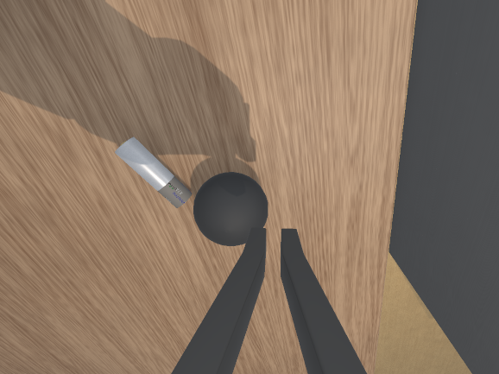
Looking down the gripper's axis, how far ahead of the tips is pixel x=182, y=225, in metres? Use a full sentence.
Counting only the direction the gripper points, pixel x=182, y=225 is ahead of the jaw tips by 0.106 metres.
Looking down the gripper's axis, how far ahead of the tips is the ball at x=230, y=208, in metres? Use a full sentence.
Counting only the direction the gripper points, the ball at x=230, y=208 is ahead of the jaw tips by 0.047 metres.
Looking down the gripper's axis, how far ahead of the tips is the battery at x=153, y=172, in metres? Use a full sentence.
Counting only the direction the gripper points, the battery at x=153, y=172 is ahead of the jaw tips by 0.085 metres.
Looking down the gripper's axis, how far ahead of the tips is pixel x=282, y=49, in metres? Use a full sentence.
Counting only the direction the gripper points, pixel x=282, y=49 is ahead of the jaw tips by 0.109 metres.
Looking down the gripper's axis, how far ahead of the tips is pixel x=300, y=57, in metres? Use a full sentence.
Counting only the direction the gripper points, pixel x=300, y=57 is ahead of the jaw tips by 0.110 metres.
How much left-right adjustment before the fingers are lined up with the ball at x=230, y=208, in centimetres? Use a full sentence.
Taken left-right from the claw, the ball at x=230, y=208 is located 3.4 centimetres to the left.
